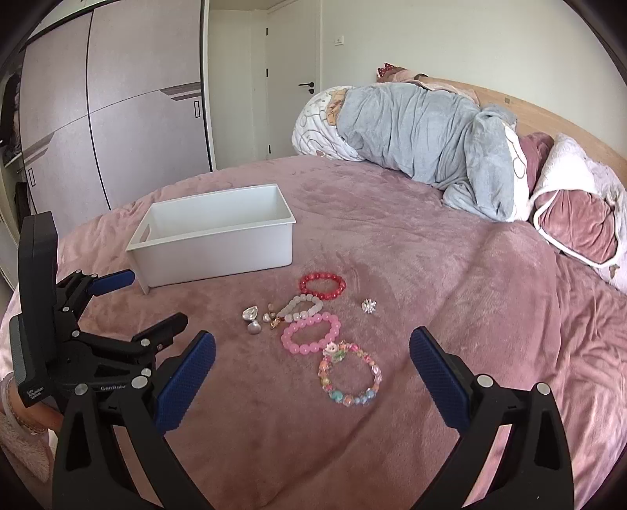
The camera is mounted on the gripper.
(1) What depth does the camera see point 353,244 at? Measure in mm. Digits only.
Solution: 477
(2) depth of point 194,433
Measure in mm. Digits only.
Solution: 179
(3) What distance separates point 303,320 from the camera? Measure in mm. Digits only.
Solution: 315
(4) Work out how much farther point 314,132 lies from the camera than point 314,389 does. Measure in mm. Digits only.
Solution: 762
